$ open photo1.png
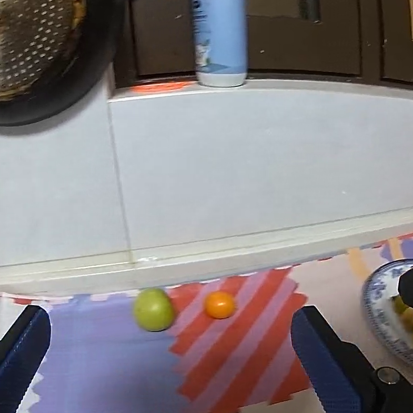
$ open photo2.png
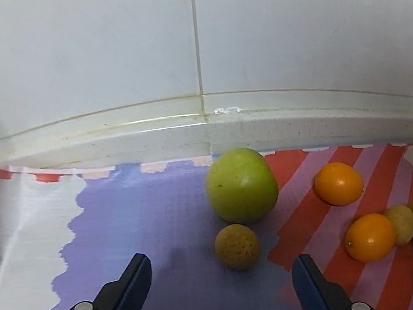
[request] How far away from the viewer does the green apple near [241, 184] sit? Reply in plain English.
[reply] Looks like 15.1 centimetres.
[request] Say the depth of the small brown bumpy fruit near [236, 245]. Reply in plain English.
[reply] 14.0 centimetres.
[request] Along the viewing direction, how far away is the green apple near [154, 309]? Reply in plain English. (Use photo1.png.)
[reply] It's about 33.4 centimetres away.
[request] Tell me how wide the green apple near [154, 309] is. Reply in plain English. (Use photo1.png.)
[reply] The green apple near [154, 309]: about 4.3 centimetres.
